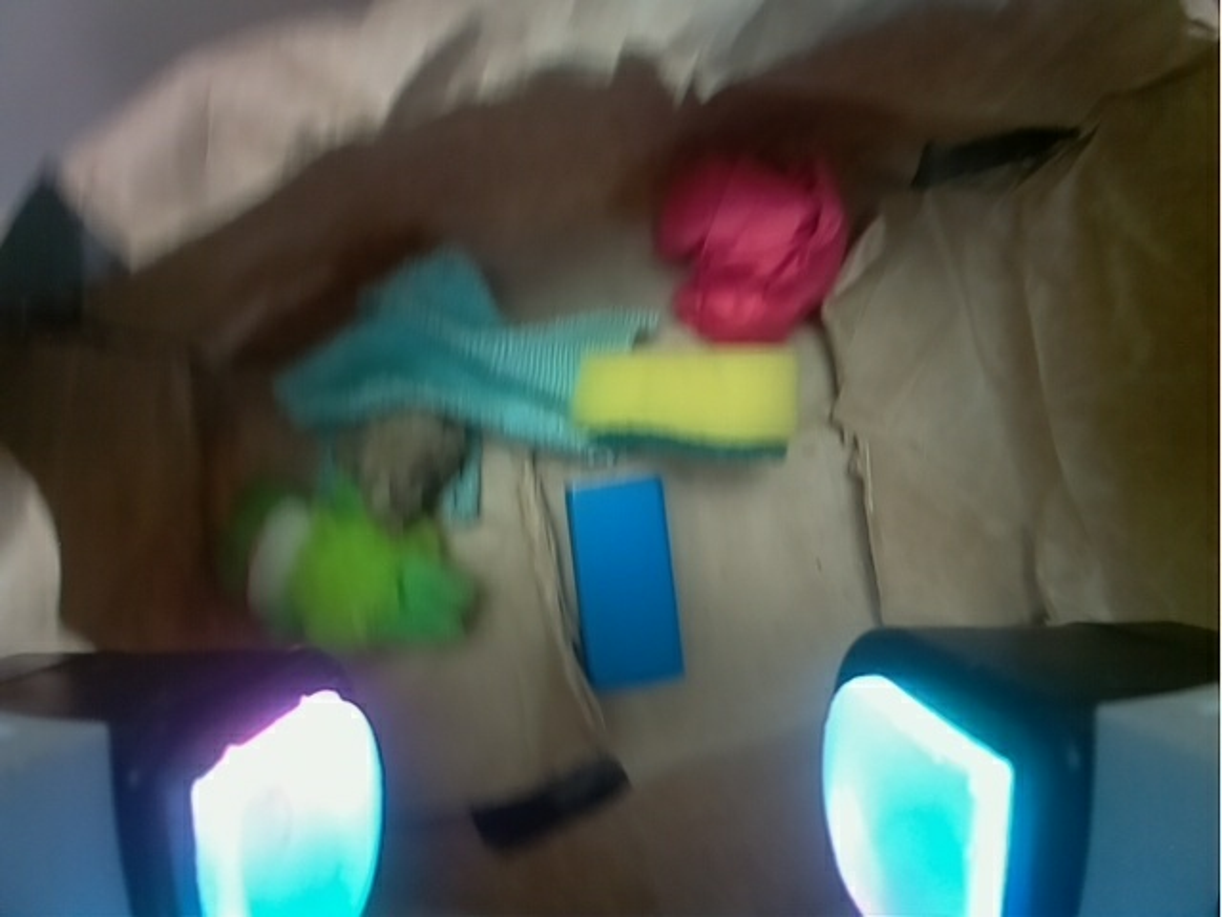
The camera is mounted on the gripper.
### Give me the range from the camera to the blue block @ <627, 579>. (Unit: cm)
19.0 cm.

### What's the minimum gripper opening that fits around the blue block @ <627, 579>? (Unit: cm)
2.9 cm.

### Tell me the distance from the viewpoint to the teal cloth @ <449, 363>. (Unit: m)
0.174 m.

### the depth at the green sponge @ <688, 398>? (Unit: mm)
161 mm.

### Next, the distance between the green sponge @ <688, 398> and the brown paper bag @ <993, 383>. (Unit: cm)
11.7 cm.

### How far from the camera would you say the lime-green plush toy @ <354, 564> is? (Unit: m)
0.176 m.

